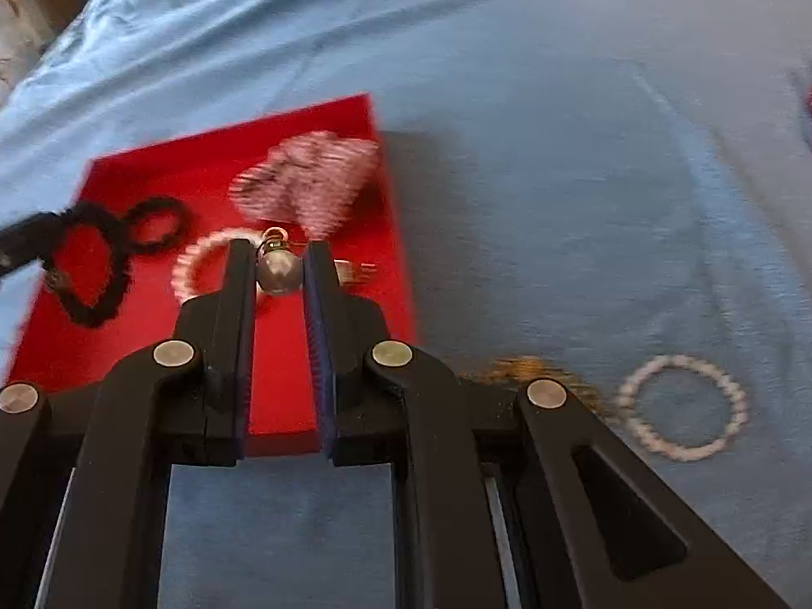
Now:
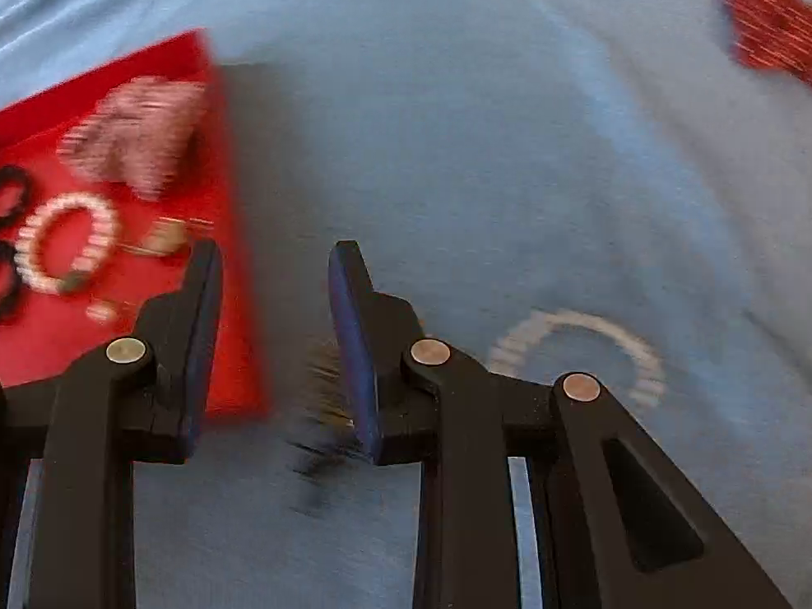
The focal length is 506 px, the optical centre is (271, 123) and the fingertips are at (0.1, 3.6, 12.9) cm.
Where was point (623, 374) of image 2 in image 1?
[719, 410]
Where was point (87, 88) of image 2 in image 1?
[255, 135]
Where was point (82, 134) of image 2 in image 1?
[255, 175]
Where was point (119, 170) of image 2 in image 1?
[290, 212]
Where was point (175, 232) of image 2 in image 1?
[342, 272]
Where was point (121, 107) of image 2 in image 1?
[294, 156]
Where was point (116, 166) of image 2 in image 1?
[287, 208]
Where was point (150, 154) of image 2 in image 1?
[322, 200]
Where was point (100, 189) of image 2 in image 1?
[268, 227]
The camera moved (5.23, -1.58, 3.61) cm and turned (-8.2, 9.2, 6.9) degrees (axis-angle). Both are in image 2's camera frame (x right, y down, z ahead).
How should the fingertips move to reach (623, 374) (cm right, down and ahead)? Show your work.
Same point in image 1: (719, 410)
Lens distortion: too large to triangulate
Estimated depth ≈ 14.5 cm
Right of the camera ≈ 13.9 cm
Down from the camera ≈ 9.9 cm
From the fingertips = (right, down, depth) - fingertips = (13.9, 9.9, 14.5) - (0.1, 3.6, 12.9) = (13.8, 6.3, 1.6) cm
Between the fingers? no
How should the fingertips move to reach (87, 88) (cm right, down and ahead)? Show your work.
Same point in image 1: (255, 135)
Lens distortion: too large to triangulate
Estimated depth ≈ 34.6 cm
Right of the camera ≈ -13.2 cm
Down from the camera ≈ -2.5 cm
From the fingertips = (right, down, depth) - fingertips = (-13.2, -2.5, 34.6) - (0.1, 3.6, 12.9) = (-13.3, -6.1, 21.7) cm
Between the fingers? no
